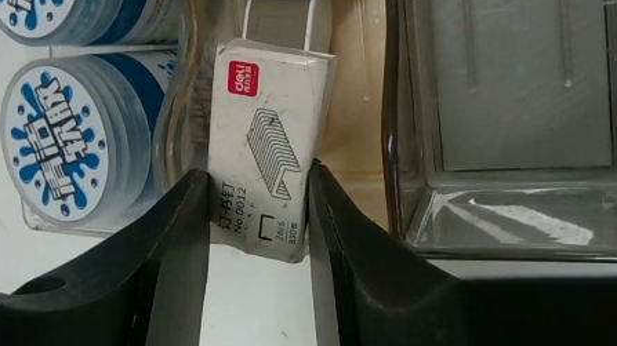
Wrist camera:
The span of the small white staple box at (269, 90) along its longest direction is 5.4 centimetres.
The width of the small white staple box at (269, 90) is 2.8 centimetres.
In this image, the depth of the small white staple box at (269, 90) is roughly 13.7 centimetres.
